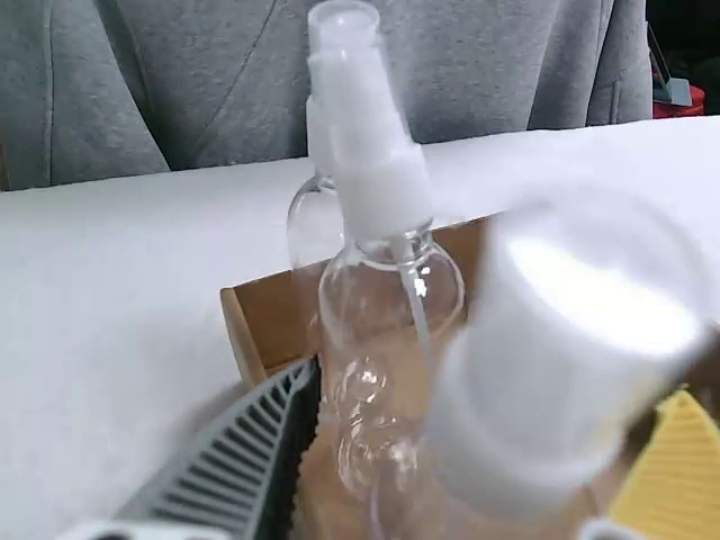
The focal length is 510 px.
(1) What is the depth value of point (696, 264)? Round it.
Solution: 29 cm
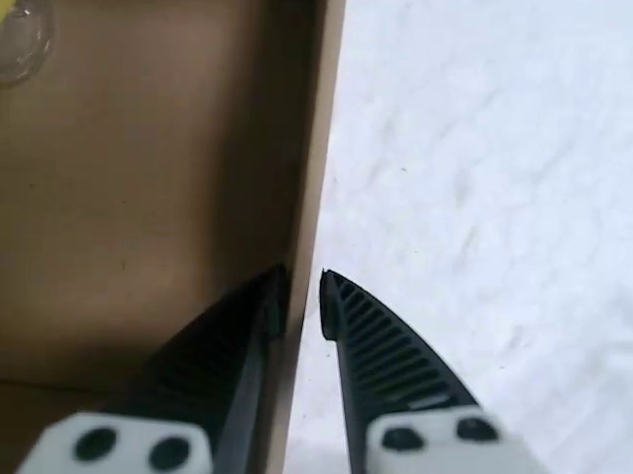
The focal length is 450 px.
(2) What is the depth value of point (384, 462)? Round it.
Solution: 7 cm
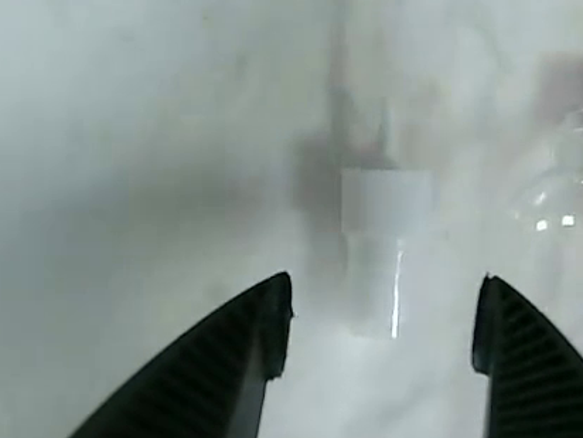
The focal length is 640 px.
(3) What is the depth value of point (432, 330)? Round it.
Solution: 19 cm
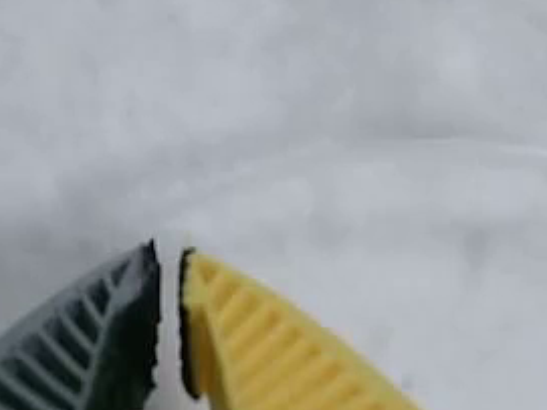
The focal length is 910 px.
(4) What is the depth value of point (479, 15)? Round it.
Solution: 15 cm
